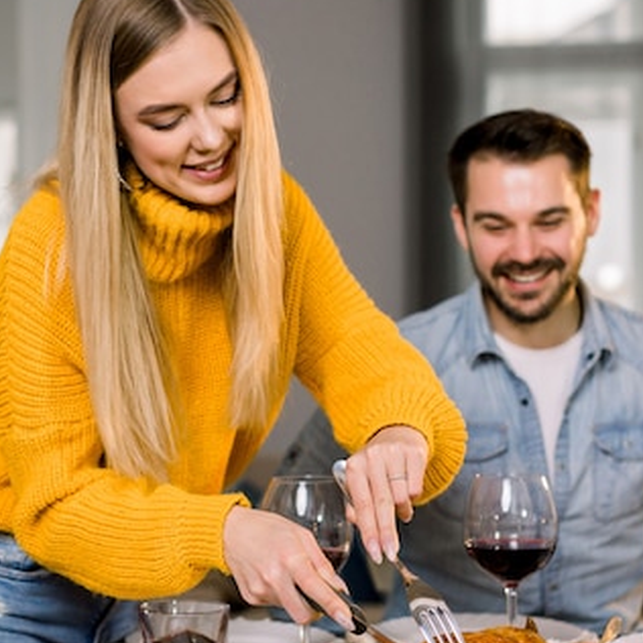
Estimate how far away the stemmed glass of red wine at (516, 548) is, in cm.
165.2
